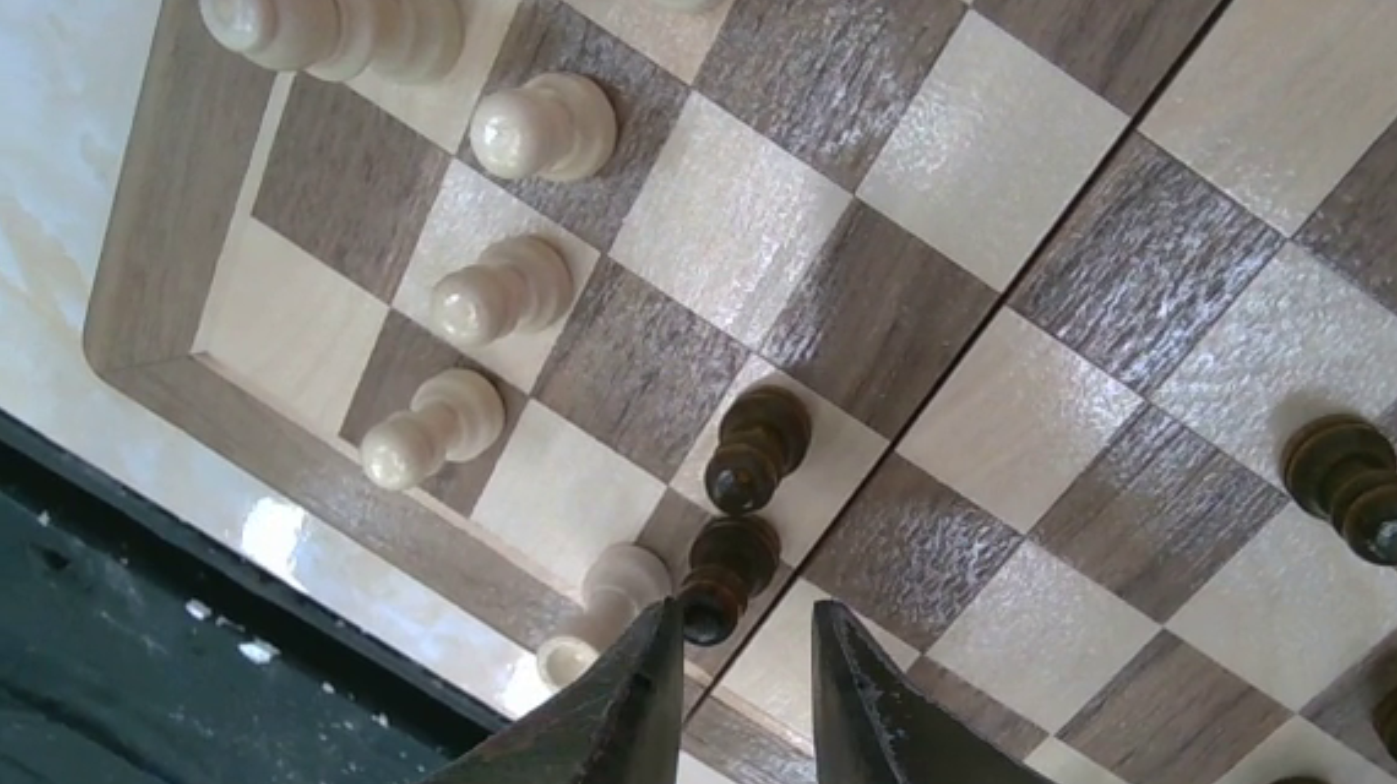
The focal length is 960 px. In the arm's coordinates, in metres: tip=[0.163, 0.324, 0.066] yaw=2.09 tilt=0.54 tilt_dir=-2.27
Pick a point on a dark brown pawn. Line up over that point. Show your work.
Dark brown pawn: at (763, 437)
Going straight down, the gripper lands at: (767, 580)
Offset right in the picture ≈ -0.001 m
Offset up in the picture ≈ 0.027 m
Picture right, in the arm's axes = (cos(yaw), sin(yaw)) = (cos(2.09), sin(2.09)) = (-0.496, 0.868)
Picture up, in the arm's axes = (-sin(yaw), cos(yaw)) = (-0.868, -0.496)
Move = offset right · picture right + offset up · picture up = -0.001 · (-0.496, 0.868) + 0.027 · (-0.868, -0.496) = (-0.023, -0.014) m
Target = tip + move = (0.163, 0.324) + (-0.023, -0.014) = (0.140, 0.310) m
Distance to move = √((-0.023)² + (-0.014)²) = 0.027 m
Already lined up (within 0.02 m)? 0.027 ≥ 0.02, so no
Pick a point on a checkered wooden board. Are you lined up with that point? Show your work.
Checkered wooden board: at (1074, 192)
Going straight down, the gripper lands at: (767, 580)
Offset right in the picture ≈ 0.043 m
Offset up in the picture ≈ 0.064 m
Picture right, in the arm's axes = (cos(yaw), sin(yaw)) = (cos(2.09), sin(2.09)) = (-0.496, 0.868)
Picture up, in the arm's axes = (-sin(yaw), cos(yaw)) = (-0.868, -0.496)
Move = offset right · picture right + offset up · picture up = 0.043 · (-0.496, 0.868) + 0.064 · (-0.868, -0.496) = (-0.077, 0.006) m
Target = tip + move = (0.163, 0.324) + (-0.077, 0.006) = (0.086, 0.330) m
Distance to move = √((-0.077)² + 0.006²) = 0.077 m
Lined up (within 0.02 m)? 0.077 ≥ 0.02, so no
